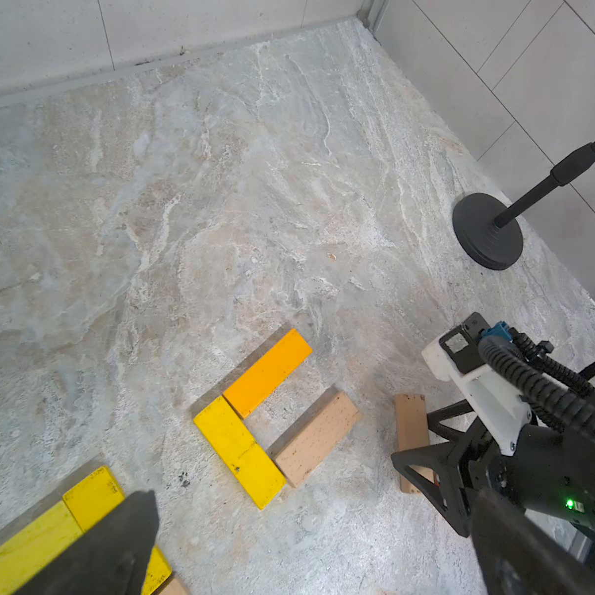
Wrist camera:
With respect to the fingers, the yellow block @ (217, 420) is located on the left.
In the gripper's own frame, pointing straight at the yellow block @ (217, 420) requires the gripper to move down.
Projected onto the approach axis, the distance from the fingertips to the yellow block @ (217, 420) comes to 14.8 centimetres.
